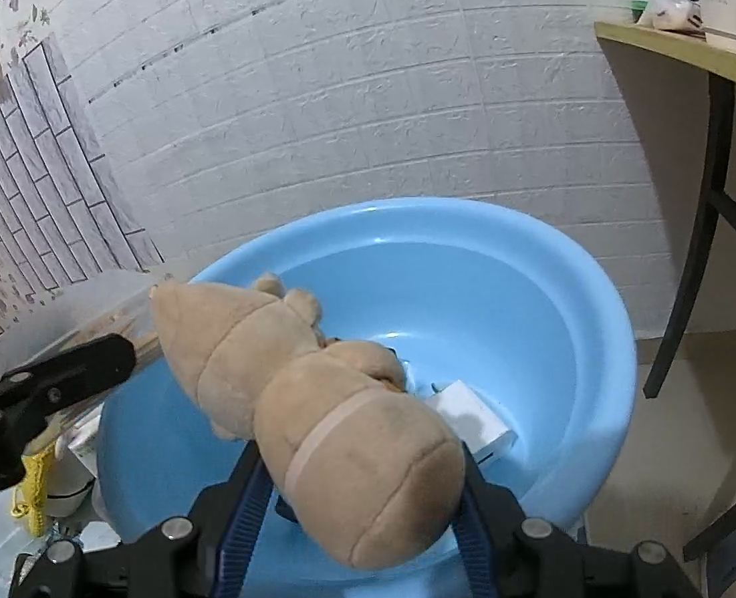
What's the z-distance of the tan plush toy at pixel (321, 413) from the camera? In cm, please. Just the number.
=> 9.1
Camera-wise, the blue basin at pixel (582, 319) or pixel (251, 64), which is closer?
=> blue basin at pixel (582, 319)
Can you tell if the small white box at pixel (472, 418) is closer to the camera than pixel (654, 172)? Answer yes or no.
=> Yes.
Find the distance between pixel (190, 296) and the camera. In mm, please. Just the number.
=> 123
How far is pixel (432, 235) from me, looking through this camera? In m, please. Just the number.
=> 0.265
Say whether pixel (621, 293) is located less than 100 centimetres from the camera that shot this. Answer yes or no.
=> Yes.
